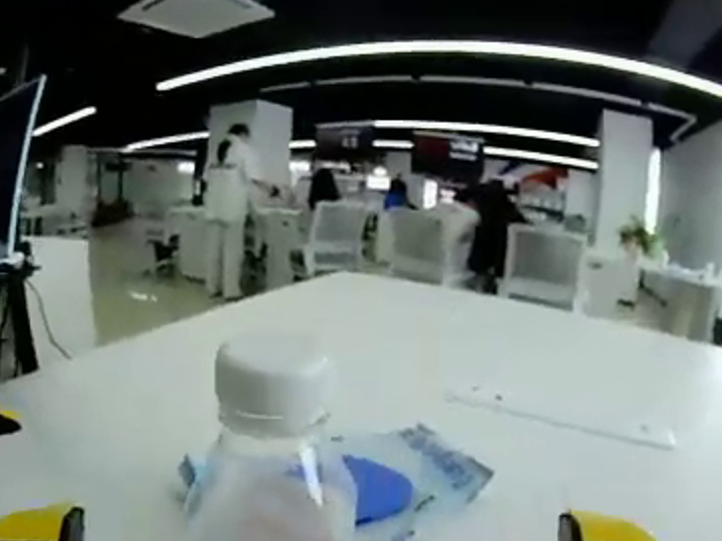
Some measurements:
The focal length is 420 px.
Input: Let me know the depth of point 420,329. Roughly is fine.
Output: about 71 centimetres
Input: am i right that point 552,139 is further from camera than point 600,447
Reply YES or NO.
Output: YES
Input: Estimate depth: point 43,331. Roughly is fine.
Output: about 147 centimetres
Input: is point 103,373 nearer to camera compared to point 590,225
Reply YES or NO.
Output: YES
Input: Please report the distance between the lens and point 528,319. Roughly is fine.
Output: about 84 centimetres
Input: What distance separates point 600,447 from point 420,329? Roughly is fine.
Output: about 39 centimetres
